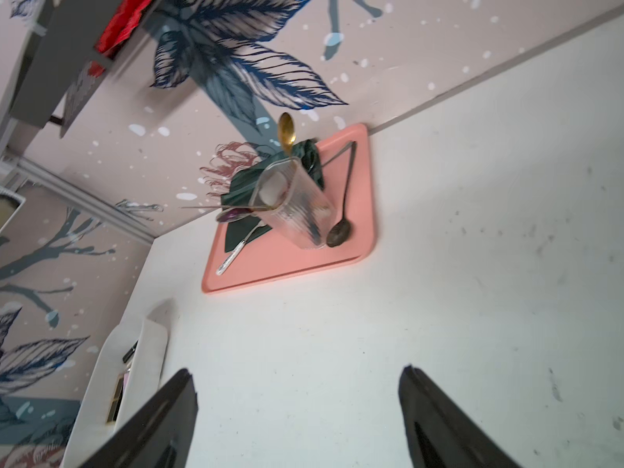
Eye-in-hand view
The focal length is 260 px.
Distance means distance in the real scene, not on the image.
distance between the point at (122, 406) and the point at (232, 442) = 21 centimeters
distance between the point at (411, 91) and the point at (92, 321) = 95 centimeters
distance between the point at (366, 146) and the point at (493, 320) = 31 centimeters
